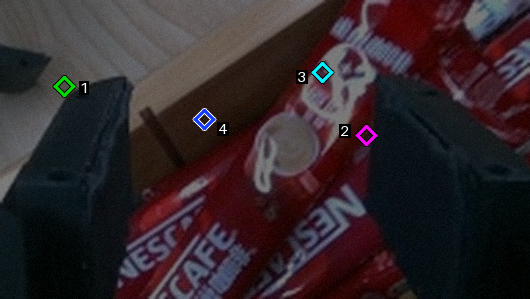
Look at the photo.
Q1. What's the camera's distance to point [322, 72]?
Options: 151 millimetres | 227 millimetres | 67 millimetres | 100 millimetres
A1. 151 millimetres

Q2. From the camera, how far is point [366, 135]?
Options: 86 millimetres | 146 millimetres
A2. 146 millimetres

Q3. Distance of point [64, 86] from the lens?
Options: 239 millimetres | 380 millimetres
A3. 239 millimetres

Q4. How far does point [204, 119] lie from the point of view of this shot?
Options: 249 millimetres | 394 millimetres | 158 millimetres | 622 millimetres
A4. 158 millimetres

